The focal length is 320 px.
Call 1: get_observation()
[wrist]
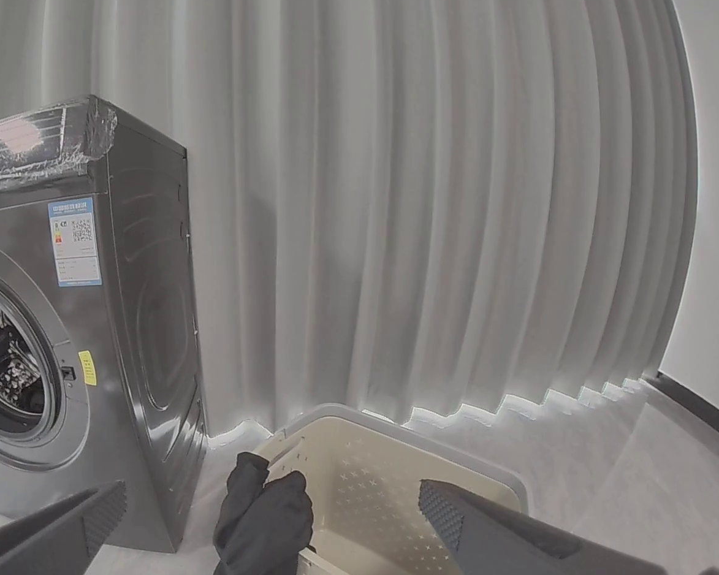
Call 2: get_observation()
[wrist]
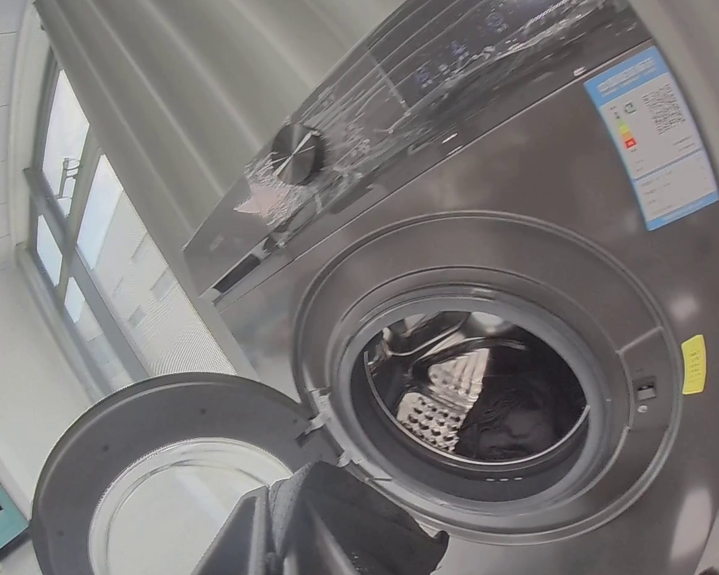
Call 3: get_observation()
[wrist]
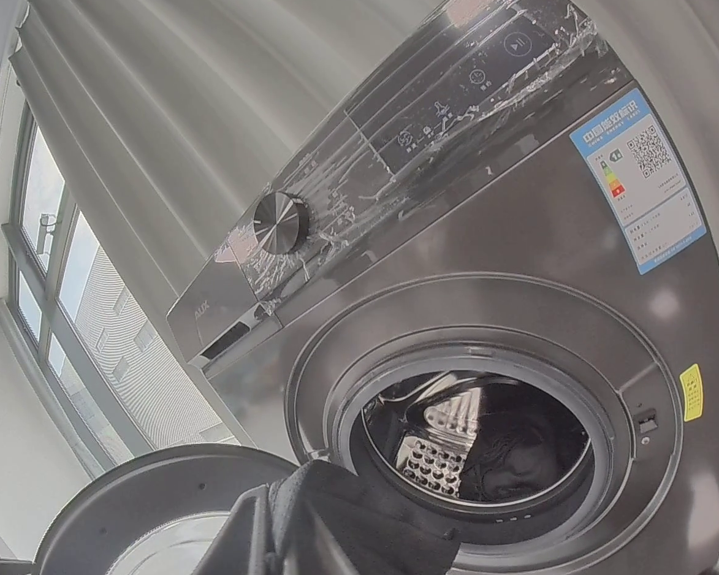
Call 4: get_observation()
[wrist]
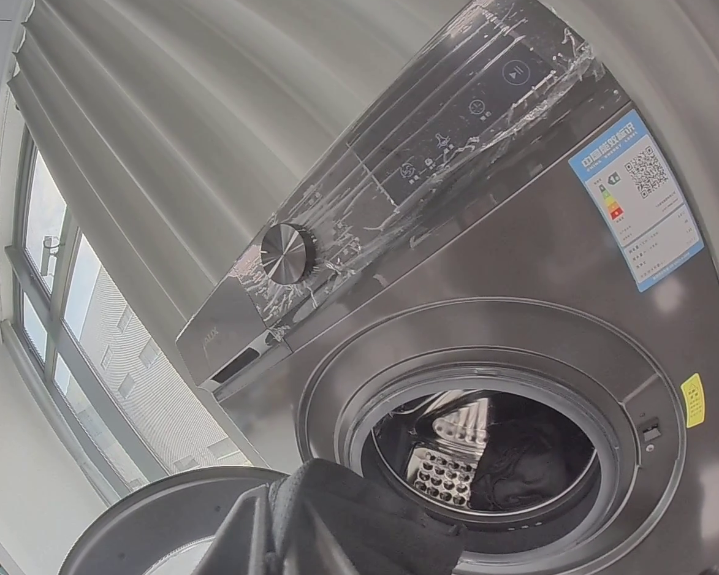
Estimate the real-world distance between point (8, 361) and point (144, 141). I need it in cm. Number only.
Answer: 370.4
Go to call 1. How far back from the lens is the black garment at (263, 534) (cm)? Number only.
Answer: 28.3
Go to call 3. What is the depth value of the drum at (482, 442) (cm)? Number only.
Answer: 52.9
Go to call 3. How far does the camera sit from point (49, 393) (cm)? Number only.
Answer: 223.3
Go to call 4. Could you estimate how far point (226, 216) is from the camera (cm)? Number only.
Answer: 80.7
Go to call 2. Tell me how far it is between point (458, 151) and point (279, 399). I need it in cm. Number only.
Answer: 35.2
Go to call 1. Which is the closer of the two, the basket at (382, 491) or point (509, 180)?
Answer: basket at (382, 491)
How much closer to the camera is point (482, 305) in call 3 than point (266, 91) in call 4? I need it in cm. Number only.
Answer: 46.4
